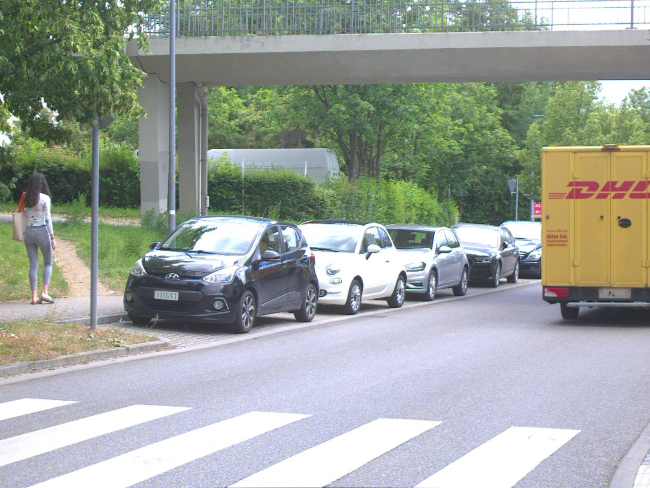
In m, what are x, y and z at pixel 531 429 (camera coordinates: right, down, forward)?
(1.47, 1.31, 9.94)

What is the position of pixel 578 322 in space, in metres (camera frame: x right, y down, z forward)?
(4.00, 1.23, 22.02)

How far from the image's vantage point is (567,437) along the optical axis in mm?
9519

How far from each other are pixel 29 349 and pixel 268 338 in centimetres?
467

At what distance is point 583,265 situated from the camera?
2065 cm

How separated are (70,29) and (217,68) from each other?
1792 centimetres

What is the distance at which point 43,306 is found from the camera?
18994mm

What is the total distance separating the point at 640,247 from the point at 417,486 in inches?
526

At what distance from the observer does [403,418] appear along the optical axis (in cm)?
1041

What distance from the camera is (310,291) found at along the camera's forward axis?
19662mm

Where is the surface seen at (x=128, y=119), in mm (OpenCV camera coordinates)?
(-2110, -1331, 14947)

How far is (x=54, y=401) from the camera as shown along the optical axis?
1105 centimetres

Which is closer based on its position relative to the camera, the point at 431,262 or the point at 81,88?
the point at 81,88

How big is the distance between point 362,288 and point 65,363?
9.28 meters

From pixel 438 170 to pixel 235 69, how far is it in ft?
84.0

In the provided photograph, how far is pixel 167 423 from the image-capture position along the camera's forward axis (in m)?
9.95

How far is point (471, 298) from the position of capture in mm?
28639

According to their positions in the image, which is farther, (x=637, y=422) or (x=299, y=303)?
(x=299, y=303)

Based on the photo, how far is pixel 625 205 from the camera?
20.4 meters

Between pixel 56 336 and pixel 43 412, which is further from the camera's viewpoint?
pixel 56 336

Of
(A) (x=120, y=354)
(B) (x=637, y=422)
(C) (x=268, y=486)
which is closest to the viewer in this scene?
(C) (x=268, y=486)

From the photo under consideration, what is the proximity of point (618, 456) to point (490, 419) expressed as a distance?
1.70 metres

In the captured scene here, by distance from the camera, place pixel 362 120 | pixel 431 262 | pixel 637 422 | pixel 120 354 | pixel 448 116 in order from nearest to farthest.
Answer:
pixel 637 422, pixel 120 354, pixel 431 262, pixel 362 120, pixel 448 116
